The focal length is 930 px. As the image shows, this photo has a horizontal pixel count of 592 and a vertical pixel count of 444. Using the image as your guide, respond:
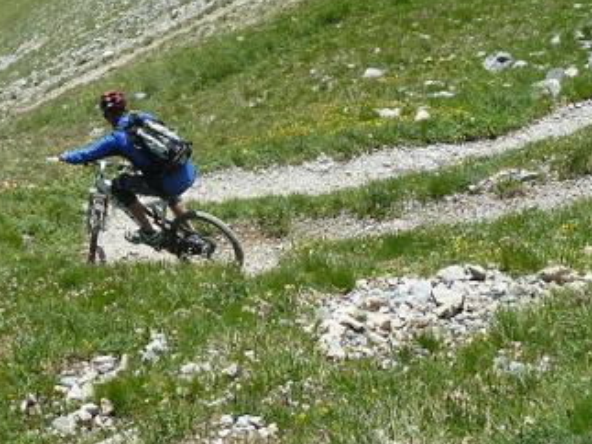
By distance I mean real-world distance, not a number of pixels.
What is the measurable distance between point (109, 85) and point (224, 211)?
15.1 m

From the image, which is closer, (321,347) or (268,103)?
(321,347)

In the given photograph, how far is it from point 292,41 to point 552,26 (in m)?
8.14

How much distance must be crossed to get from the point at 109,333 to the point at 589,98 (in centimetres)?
1509

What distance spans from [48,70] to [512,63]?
820 inches

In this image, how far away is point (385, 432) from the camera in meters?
8.36

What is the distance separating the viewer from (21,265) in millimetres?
15382

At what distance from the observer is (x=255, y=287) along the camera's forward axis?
1362cm

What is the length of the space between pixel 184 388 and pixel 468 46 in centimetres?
1849

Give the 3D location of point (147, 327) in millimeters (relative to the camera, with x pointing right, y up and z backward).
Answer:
(-2041, -1422, -12509)

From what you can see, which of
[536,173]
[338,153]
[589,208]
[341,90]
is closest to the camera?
[589,208]

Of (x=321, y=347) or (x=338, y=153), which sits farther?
(x=338, y=153)

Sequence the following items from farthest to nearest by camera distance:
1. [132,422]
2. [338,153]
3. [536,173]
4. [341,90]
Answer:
[341,90] → [338,153] → [536,173] → [132,422]

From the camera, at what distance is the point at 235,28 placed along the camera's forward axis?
32.5 metres

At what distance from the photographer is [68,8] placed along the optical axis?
45172 mm

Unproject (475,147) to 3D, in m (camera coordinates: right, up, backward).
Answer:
(4.08, 1.77, -22.36)

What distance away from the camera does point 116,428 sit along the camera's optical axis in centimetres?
1013

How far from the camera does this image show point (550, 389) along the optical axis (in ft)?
28.5

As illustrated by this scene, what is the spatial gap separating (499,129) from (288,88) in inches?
291

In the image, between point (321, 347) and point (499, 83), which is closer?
point (321, 347)

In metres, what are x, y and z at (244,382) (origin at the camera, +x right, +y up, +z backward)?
(-0.61, -1.79, -10.57)

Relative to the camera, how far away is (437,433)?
8.11 meters

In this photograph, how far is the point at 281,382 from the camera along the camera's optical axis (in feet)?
34.4
